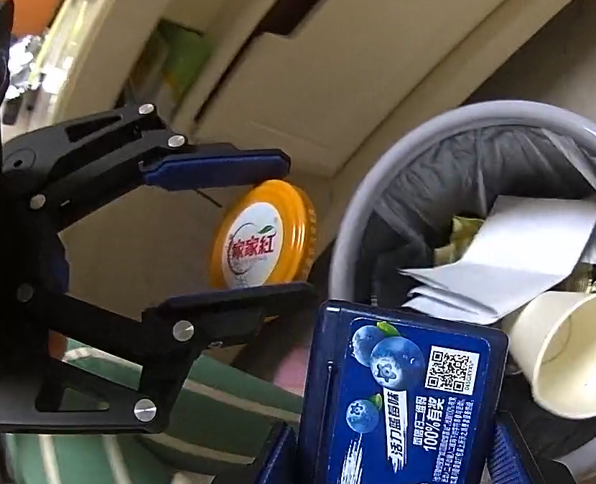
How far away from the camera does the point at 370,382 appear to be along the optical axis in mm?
100

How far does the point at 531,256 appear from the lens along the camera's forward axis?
0.266m

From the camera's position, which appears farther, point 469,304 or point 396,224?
point 396,224

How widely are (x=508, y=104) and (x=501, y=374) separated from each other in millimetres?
198

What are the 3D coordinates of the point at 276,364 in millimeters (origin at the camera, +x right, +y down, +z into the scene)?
(-37, 192, 682)

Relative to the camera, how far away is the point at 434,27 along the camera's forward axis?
38.6 cm

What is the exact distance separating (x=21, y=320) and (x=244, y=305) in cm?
7.5

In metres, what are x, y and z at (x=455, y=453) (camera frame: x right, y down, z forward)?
(0.036, 0.049, 0.089)

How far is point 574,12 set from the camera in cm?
42.3

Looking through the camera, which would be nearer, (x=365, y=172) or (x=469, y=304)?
(x=469, y=304)

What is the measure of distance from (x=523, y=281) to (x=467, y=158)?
0.088 metres

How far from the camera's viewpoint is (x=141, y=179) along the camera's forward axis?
163 mm

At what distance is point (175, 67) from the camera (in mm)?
352

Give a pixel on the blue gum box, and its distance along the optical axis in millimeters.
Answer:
[393, 462], 93 millimeters

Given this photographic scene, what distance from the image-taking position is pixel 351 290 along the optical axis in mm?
311

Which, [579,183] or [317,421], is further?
[579,183]

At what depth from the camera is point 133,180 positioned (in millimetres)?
163

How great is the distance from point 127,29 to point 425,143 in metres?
0.213
